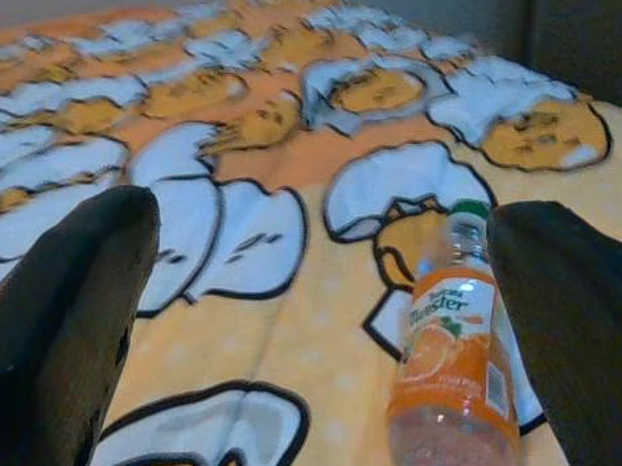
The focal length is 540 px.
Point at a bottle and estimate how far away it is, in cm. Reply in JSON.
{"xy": [457, 367], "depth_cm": 23.4}
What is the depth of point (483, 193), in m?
0.391
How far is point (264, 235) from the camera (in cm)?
38.0
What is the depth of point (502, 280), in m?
0.101
